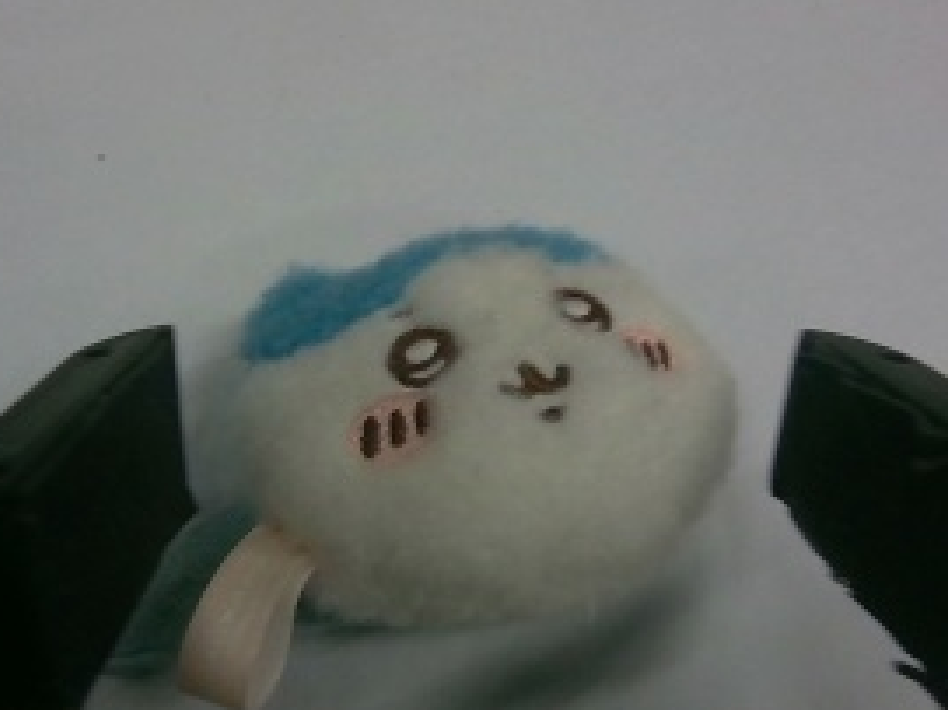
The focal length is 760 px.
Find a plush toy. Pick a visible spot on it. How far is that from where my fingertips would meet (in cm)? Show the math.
Where the fingertips would meet: at (478, 387), depth ≈ 11.2 cm
Plush toy: at (477, 417), depth ≈ 8.7 cm
Ahead = object depth − fingertip depth = 8.7 − 11.2 = -2.5 cm
Right of the fingertips ≈ -0.3 cm
Down from the fingertips ≈ 0.2 cm
Straight-line distance = √(ahead² + right² + down²) = √((-2.5)² + (-0.3)² + 0.2²) = 2.5 cm
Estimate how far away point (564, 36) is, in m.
0.17
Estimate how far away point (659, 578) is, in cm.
10.8
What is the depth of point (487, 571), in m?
0.08
